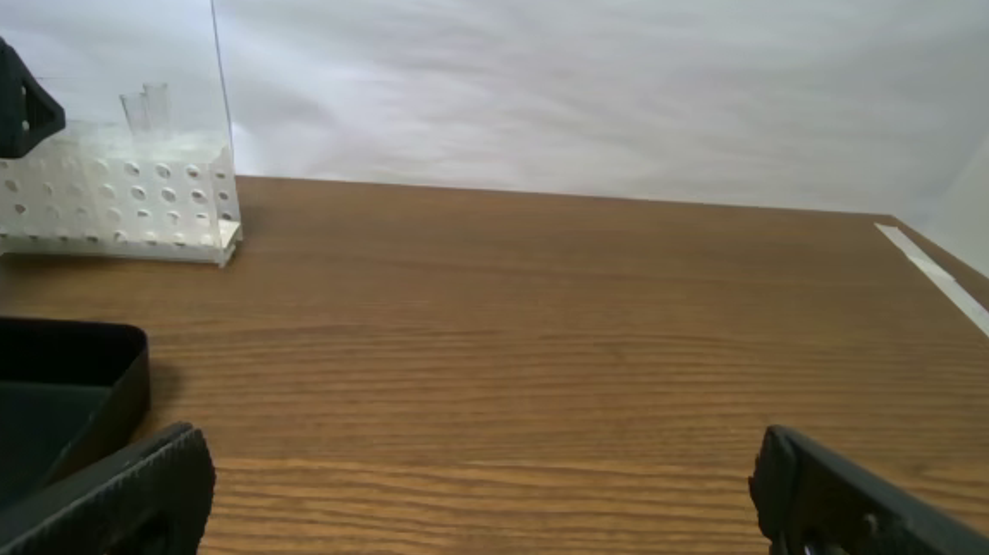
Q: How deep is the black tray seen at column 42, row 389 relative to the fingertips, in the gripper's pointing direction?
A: Still 18.5 cm.
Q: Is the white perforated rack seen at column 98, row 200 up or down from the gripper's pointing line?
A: Go down.
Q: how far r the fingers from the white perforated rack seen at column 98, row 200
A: Something like 44.1 cm.
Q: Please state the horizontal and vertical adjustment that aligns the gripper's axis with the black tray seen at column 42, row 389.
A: Move the gripper 26.5 cm to the left and 13.8 cm down.
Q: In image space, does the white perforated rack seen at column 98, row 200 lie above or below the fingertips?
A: In the picture, the white perforated rack seen at column 98, row 200 is above the fingertips.
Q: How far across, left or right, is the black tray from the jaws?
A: I'd say 26.5 cm to the left.
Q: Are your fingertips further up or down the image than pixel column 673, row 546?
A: In the image, the fingertips appear further up.
